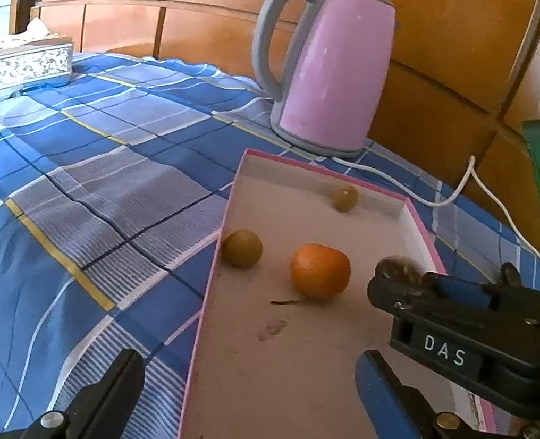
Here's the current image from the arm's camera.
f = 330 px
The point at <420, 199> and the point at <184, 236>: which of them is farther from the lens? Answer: The point at <420, 199>, I'd say.
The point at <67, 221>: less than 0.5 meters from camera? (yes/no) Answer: yes
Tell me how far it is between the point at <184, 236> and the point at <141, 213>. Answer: The distance is about 0.044 meters.
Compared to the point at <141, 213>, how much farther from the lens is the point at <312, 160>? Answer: The point at <312, 160> is farther by 0.173 meters.
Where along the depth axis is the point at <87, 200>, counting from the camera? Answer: Estimated at 0.248 meters.
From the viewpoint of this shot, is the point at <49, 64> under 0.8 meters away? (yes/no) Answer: yes
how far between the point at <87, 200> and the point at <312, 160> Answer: I get 0.282 meters.
